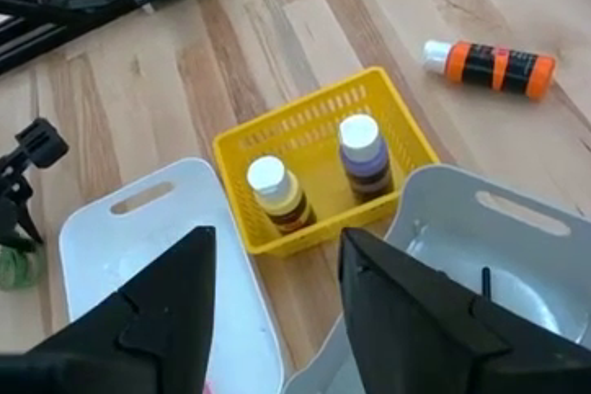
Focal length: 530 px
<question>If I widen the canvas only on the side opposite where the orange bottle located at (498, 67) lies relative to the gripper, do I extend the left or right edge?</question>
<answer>left</answer>
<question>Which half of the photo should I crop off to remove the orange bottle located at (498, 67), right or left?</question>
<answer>right</answer>
